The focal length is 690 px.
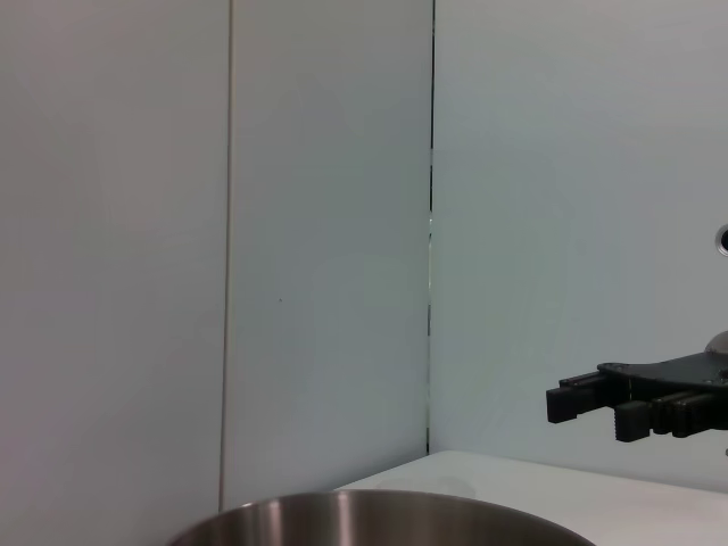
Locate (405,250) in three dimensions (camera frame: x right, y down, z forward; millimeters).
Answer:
(64, -33, 897)

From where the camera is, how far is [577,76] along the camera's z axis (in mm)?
850

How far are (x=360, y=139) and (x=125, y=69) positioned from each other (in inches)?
12.82

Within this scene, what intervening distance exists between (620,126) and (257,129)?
0.435 meters

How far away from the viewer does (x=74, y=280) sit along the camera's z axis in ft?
1.667

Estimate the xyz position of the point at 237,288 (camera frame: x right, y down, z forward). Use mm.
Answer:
(-111, 12, 645)

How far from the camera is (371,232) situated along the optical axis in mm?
832

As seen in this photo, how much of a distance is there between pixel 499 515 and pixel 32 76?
41.5cm

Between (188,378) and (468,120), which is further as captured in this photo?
(468,120)

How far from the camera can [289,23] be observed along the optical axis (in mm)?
703

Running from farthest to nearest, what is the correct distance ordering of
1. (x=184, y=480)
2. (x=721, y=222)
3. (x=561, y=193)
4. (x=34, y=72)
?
(x=561, y=193) → (x=721, y=222) → (x=184, y=480) → (x=34, y=72)

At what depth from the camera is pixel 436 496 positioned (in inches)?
16.57

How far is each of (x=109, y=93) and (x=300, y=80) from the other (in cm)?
23.8

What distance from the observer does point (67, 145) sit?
0.500 meters

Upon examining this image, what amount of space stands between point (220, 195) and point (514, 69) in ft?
1.530

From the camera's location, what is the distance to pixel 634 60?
2.672ft

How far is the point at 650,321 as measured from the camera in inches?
31.45

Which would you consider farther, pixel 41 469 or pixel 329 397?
pixel 329 397

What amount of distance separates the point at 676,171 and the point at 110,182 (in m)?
0.604

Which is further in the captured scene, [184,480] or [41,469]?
[184,480]

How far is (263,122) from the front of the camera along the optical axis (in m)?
0.671

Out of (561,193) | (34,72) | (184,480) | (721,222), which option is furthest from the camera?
(561,193)

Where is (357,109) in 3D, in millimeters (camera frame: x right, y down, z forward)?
(2, -193, 807)
